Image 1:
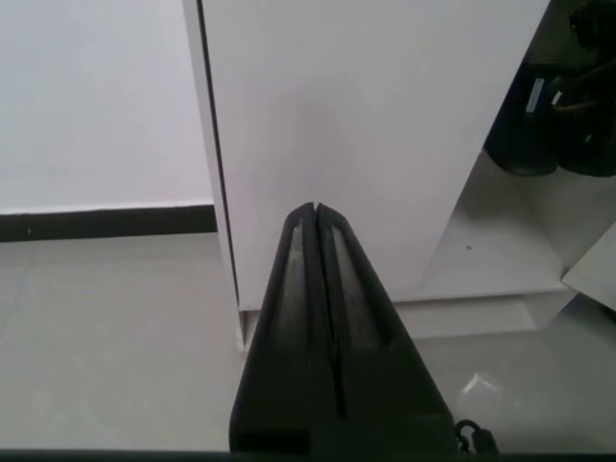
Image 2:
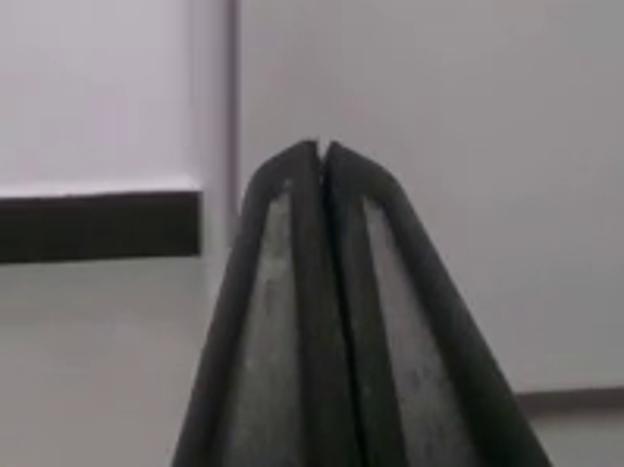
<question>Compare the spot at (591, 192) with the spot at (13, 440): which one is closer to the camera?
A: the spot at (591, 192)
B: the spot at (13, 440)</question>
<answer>A</answer>
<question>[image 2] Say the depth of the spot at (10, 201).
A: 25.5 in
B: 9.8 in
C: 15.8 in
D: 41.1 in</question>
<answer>A</answer>
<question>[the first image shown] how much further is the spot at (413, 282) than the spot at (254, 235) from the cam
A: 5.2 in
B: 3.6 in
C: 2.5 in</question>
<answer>B</answer>
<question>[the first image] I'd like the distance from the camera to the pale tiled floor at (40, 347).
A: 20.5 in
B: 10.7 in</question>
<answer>A</answer>
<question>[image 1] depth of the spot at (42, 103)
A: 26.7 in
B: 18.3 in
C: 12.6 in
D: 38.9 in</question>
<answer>B</answer>
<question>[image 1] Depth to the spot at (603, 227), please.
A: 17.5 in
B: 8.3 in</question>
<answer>A</answer>
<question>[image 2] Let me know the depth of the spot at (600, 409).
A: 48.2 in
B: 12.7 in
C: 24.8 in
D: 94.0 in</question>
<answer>C</answer>
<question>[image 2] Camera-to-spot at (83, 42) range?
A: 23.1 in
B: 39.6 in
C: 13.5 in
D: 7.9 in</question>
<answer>A</answer>
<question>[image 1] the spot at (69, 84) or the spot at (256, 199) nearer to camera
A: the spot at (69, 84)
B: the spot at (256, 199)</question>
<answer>B</answer>
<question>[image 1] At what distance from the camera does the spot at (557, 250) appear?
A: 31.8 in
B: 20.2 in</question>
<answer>B</answer>
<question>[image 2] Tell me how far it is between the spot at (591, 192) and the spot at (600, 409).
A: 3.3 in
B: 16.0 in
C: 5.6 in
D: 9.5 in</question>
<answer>D</answer>
